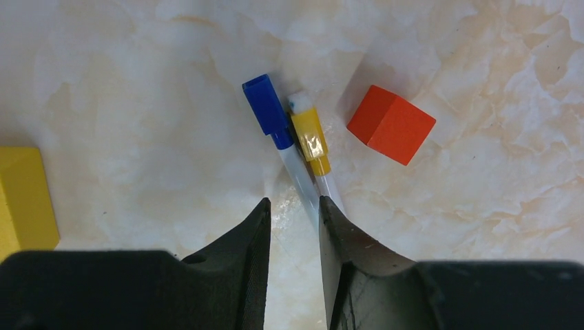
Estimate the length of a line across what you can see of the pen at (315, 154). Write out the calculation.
Physical size ≈ 1.1 cm
Opposite edges: (305, 158), (327, 150)
Size in pixels = √((327 - 305)² + (158 - 150)²) = 23 px
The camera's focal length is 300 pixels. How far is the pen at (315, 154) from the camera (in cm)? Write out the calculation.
Distance = focal length · physical size / size in pixels = 300 · 1.1 / 23 = 14.3 cm
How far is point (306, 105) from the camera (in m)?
0.131
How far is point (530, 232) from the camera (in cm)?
21.5
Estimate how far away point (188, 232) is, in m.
0.159
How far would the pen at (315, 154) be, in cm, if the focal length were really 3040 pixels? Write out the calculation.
Distance = focal length · physical size / size in pixels = 3040 · 1.1 / 23 = 145.4 cm
